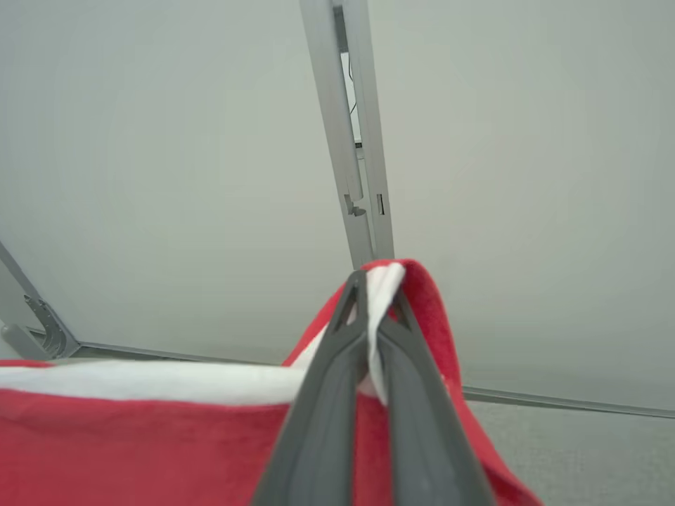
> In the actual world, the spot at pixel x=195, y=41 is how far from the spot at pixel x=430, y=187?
Straight line: 12.9 inches.
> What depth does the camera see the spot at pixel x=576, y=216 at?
Approximately 15.2 inches.
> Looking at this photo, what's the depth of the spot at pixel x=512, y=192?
Close to 15.6 inches.
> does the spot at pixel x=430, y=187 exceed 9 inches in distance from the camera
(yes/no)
yes
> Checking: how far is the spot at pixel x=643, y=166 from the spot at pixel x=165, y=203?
Roughly 24.8 inches in a straight line.
